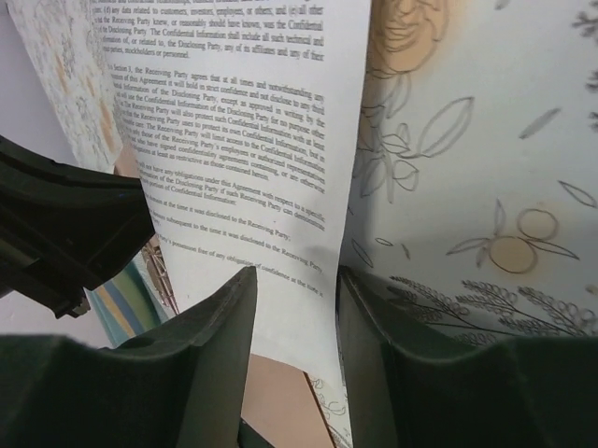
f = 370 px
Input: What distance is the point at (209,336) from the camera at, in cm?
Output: around 8 cm
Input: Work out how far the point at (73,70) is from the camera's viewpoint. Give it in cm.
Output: around 42 cm
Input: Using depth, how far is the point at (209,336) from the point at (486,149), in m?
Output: around 0.08 m
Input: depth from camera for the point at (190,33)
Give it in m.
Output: around 0.15 m
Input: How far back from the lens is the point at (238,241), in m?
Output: around 0.19 m
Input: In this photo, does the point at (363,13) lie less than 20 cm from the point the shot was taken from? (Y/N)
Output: Y
